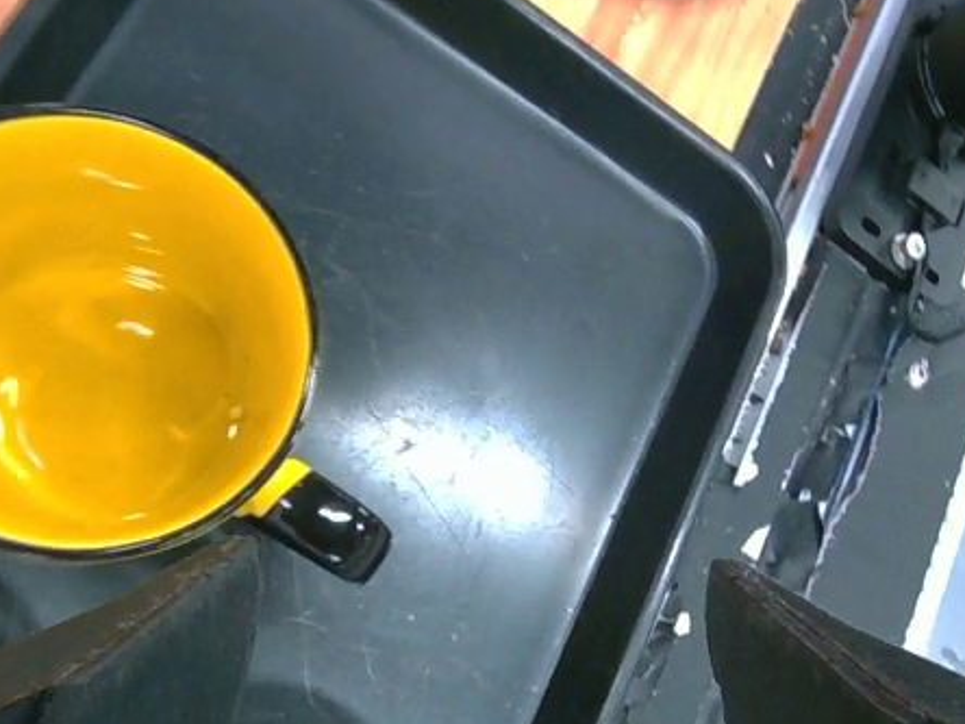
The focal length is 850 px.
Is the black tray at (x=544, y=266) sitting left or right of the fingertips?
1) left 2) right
2)

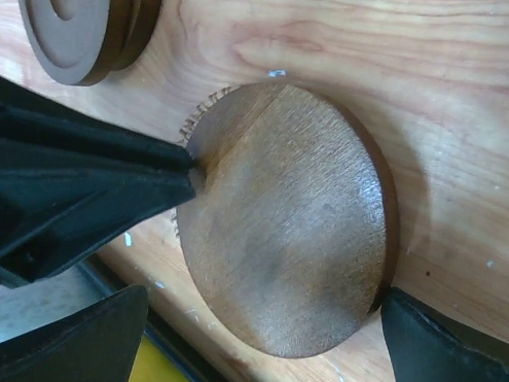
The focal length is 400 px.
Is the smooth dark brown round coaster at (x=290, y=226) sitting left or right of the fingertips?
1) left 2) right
2)

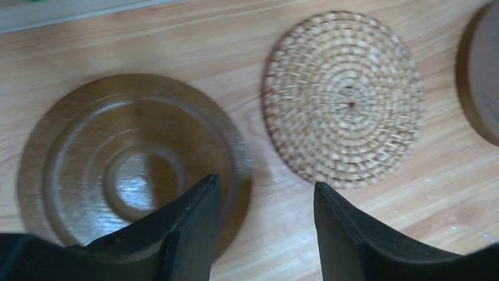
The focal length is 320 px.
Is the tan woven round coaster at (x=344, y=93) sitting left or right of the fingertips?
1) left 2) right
2)

